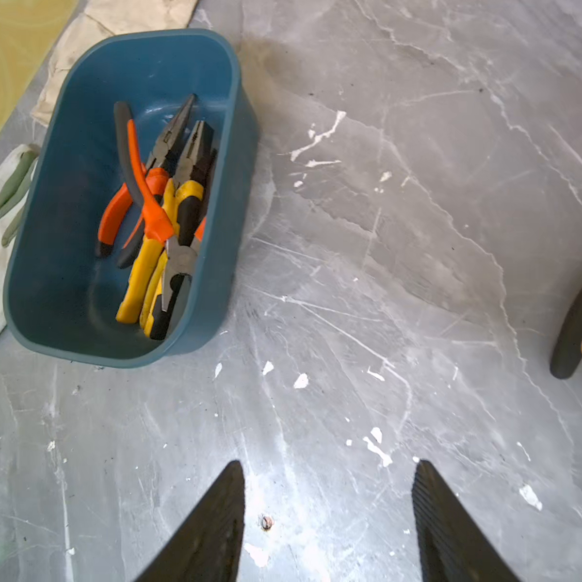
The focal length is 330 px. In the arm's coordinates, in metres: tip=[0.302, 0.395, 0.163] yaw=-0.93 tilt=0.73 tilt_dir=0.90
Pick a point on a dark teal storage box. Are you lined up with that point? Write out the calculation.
Dark teal storage box: at (63, 211)
Where the gripper would land if lowered straight down: (368, 417)
Gap right in the picture ~ -0.247 m
Gap up in the picture ~ 0.152 m
Picture right, in the arm's axes = (cos(yaw), sin(yaw)) = (cos(-0.93), sin(-0.93)) = (0.598, -0.802)
Picture up, in the arm's axes = (-sin(yaw), cos(yaw)) = (0.802, 0.598)
Move = gap right * picture right + gap up * picture up = -0.247 * (0.598, -0.802) + 0.152 * (0.802, 0.598) = (-0.026, 0.289) m
New position = tip + move = (0.302, 0.395) + (-0.026, 0.289) = (0.276, 0.684) m
Distance to move = sqrt((-0.026)**2 + 0.289**2) = 0.290 m
Lined up (within 0.02 m)? 0.290 >= 0.02, so no
